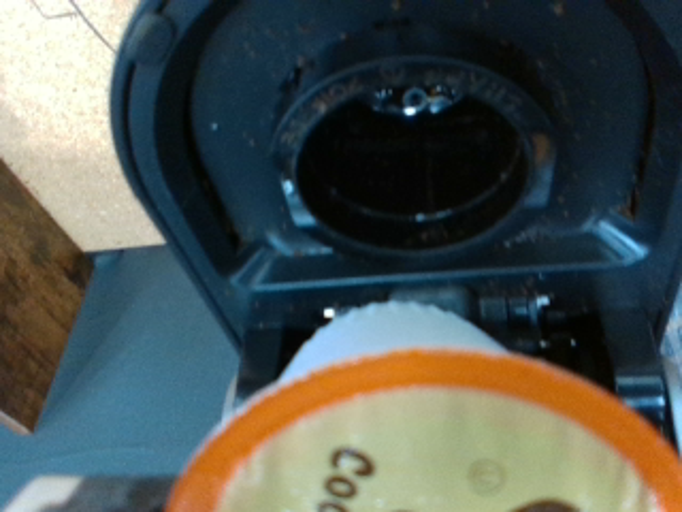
the surface at (305, 80) distance from viewpoint (cm)	12.2
measured distance the surface at (28, 244) to the surface at (305, 80) (cm)	50.3
range to the surface at (540, 116) (cm)	12.2
proximity winner the surface at (491, 274) vs the surface at (111, 314)	surface at (491, 274)
the surface at (69, 280) minus the surface at (548, 257) depth (cm)	43.8
the surface at (111, 314) ↔ the surface at (548, 257) distance (cm)	49.7
